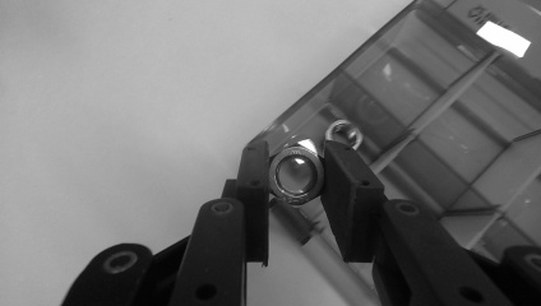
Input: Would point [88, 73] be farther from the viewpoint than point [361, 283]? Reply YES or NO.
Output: YES
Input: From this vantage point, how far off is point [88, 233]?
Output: 0.163 m
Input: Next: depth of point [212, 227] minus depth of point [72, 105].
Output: -0.120 m
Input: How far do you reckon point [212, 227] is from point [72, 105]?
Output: 0.176 m
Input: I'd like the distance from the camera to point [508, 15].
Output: 0.180 m
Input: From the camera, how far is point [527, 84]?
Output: 0.142 m
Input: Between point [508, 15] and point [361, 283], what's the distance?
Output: 0.195 m
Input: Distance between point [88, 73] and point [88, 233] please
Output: 0.108 m
